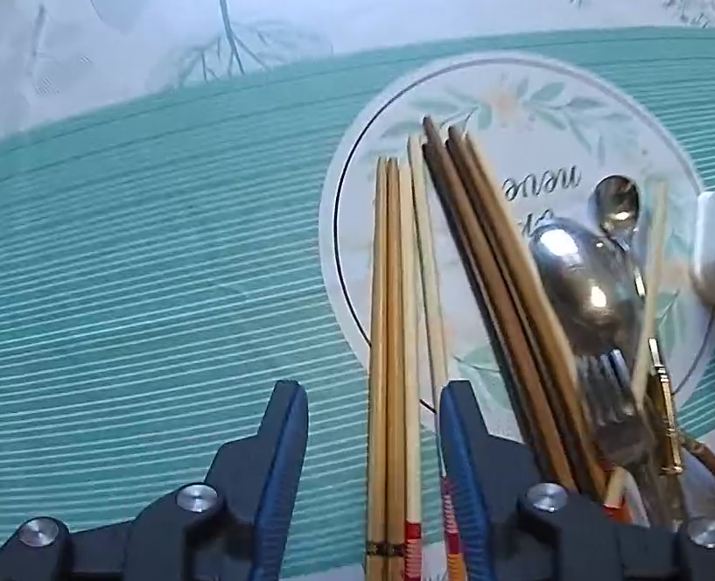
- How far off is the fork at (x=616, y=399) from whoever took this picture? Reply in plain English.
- From the viewpoint of this photo, the fork at (x=616, y=399) is 19.2 cm away.
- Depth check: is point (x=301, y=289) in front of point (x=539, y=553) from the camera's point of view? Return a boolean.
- false
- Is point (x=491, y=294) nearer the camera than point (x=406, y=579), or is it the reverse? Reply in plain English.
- Looking at point (x=491, y=294) and point (x=406, y=579), what sits nearer the lens is point (x=406, y=579).
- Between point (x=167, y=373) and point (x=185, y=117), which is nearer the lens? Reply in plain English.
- Measured from the camera, the closer of point (x=185, y=117) and point (x=167, y=373) is point (x=167, y=373).
